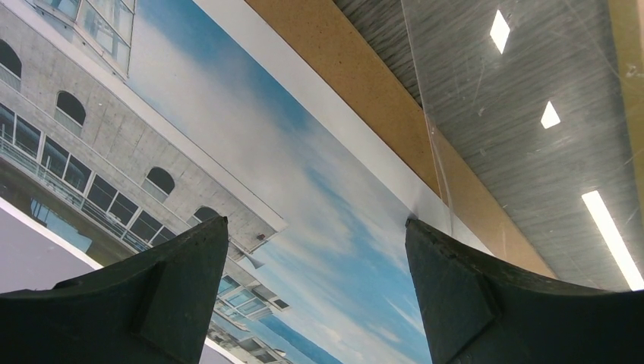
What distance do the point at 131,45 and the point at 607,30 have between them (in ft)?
0.558

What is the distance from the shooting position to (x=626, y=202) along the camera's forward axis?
11.7 cm

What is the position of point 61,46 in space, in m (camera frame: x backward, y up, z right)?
(-0.153, 0.065, -0.122)

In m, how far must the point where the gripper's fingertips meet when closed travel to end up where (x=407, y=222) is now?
0.042

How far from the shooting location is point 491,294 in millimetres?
76

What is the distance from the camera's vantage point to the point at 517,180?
0.413ft

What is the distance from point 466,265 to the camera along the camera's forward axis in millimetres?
89

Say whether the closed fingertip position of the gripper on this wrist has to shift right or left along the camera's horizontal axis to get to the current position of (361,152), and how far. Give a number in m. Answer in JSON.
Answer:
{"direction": "right", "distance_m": 0.019}

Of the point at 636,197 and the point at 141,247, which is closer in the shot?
the point at 636,197

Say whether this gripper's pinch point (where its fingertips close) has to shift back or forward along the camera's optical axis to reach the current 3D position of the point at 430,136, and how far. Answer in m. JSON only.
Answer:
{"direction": "back", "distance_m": 0.026}

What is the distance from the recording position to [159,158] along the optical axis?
179 millimetres

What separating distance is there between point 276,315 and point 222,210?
10.4 cm

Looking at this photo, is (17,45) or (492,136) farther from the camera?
(17,45)

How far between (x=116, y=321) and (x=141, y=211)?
0.553 feet

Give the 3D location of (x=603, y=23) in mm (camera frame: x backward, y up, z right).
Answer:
(-90, 45, 78)

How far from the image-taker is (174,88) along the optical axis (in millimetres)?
147

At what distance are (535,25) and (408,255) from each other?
9.6cm

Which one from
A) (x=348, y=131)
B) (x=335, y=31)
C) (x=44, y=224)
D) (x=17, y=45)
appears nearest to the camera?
(x=335, y=31)

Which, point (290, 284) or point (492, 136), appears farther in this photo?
point (290, 284)

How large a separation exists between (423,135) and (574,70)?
49 mm

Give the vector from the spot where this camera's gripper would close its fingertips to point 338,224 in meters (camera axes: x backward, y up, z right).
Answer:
(-0.017, -0.002, 0.011)

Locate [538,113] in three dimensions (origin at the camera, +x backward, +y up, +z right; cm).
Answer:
(-10.9, 2.4, 7.3)

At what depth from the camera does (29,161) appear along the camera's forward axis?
0.737 feet

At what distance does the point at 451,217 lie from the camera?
142 millimetres

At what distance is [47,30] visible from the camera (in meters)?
0.149

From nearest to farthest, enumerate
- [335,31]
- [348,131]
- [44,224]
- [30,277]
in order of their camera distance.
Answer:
1. [335,31]
2. [348,131]
3. [44,224]
4. [30,277]

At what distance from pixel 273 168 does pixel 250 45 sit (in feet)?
0.186
